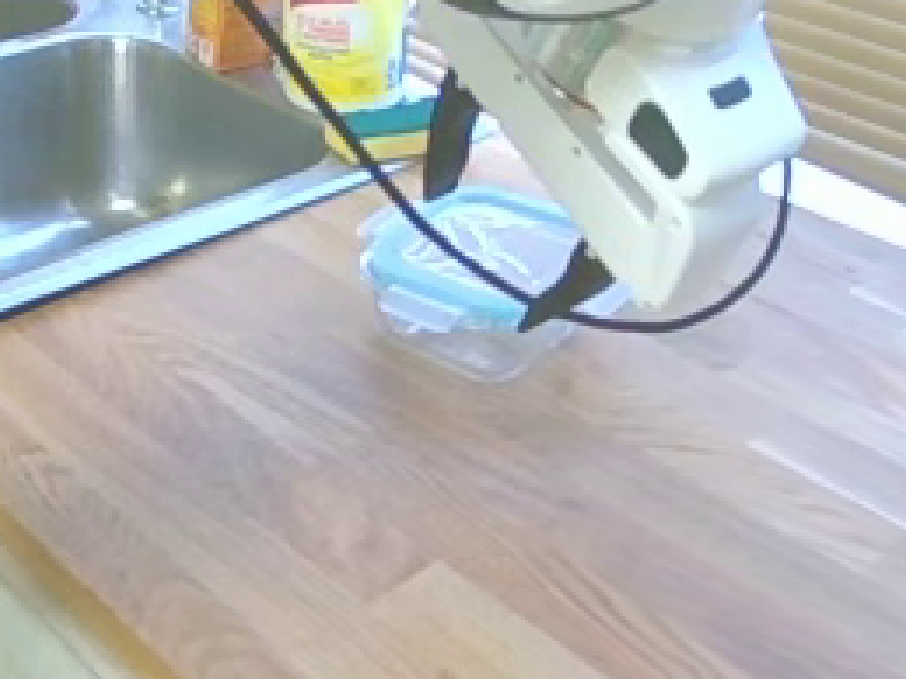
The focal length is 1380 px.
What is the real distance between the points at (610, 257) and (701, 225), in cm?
6.8
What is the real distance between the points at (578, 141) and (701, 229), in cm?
7.7
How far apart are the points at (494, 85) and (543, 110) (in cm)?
3.4
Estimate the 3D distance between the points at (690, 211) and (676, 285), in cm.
4.1
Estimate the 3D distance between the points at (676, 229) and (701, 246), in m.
0.012
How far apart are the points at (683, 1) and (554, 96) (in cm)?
10.6
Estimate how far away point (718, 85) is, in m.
0.552
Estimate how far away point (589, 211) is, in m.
0.625
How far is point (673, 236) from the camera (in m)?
0.578
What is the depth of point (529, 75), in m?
0.629
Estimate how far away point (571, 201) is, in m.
0.633
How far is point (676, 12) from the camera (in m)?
0.527
